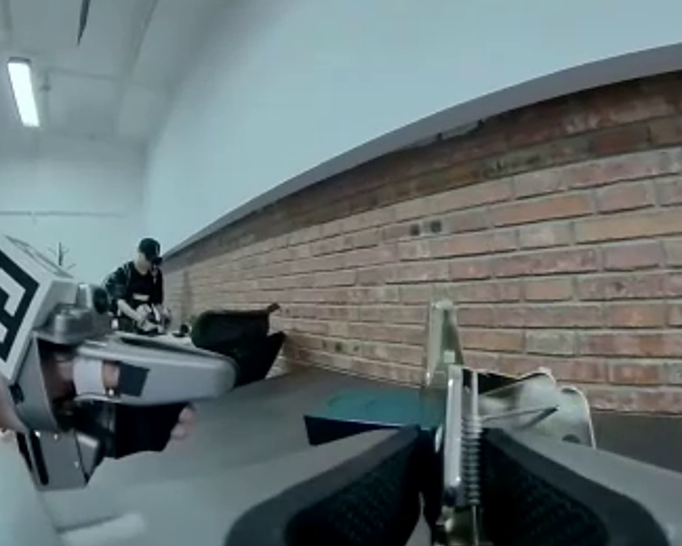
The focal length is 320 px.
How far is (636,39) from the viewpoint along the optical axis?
0.286m

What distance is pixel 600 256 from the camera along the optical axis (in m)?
0.465

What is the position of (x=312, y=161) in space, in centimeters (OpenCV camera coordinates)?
(-9.7, -34.1, 98.4)

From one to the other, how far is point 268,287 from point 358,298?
647 millimetres

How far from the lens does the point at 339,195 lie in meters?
1.090

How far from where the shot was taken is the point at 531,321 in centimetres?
58.8

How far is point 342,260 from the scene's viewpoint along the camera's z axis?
1.097 meters

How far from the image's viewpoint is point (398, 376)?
0.913 meters

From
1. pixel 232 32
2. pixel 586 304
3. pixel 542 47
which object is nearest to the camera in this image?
pixel 542 47

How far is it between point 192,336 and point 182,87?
2.617 metres

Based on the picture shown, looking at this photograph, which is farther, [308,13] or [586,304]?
[308,13]

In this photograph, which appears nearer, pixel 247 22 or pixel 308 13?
pixel 308 13

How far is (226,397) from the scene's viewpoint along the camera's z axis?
0.993 metres

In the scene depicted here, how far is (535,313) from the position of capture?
581 millimetres

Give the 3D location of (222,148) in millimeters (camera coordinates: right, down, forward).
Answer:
(-643, -633, 1660)

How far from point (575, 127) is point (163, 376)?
0.737 metres

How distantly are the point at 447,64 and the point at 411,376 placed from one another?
80.7cm

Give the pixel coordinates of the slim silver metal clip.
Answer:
(445, 382)
